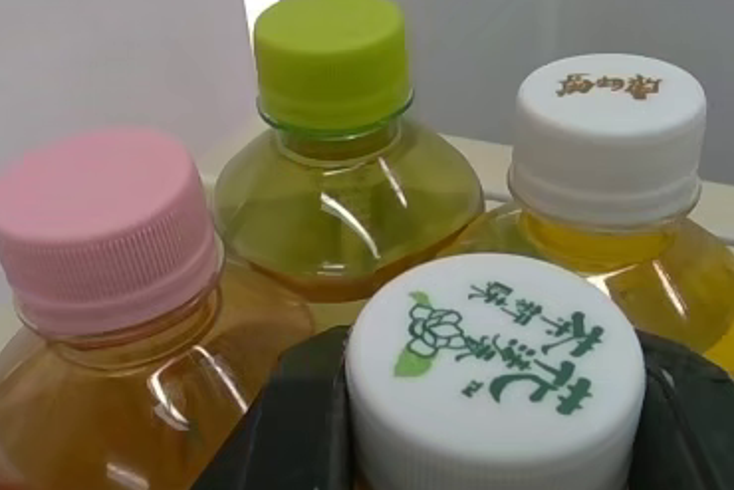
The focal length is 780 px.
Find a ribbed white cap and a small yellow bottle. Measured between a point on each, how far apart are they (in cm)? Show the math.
Ribbed white cap: pixel (494, 369), depth: about 7.9 cm
Small yellow bottle: pixel (610, 123), depth: about 11.0 cm
Difference in the image plane: about 3.6 cm
Depth difference = 11.0 - 7.9 = 3.1 cm
Straight-line distance = sqrt(difference in the image plane^2 + depth difference^2) = sqrt(3.6^2 + 3.1^2) = 4.8 cm
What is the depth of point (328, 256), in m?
0.16
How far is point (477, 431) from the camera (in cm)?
7.3
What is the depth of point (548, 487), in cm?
7.2
